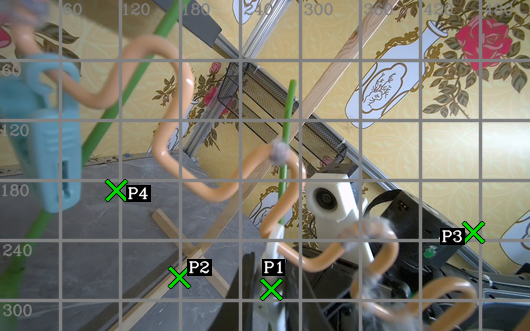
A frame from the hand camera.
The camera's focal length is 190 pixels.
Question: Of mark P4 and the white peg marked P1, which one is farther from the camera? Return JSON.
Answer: {"value": "mark P4"}

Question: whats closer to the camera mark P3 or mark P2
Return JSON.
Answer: {"value": "mark P2"}

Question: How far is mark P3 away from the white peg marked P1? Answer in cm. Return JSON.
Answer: {"value_cm": 77.7}

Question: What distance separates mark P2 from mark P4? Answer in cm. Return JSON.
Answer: {"value_cm": 24.3}

